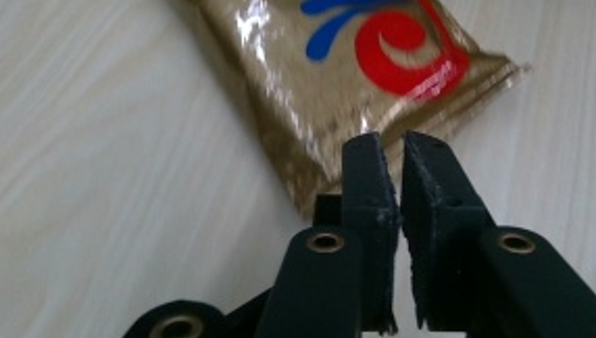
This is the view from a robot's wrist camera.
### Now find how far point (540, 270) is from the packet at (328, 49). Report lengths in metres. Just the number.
0.11

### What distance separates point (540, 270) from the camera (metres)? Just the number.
0.06

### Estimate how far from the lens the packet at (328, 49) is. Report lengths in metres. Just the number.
0.15

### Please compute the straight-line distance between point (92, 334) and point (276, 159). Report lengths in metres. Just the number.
0.07

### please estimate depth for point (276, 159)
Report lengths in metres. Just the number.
0.15

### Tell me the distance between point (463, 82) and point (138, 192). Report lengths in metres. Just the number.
0.11

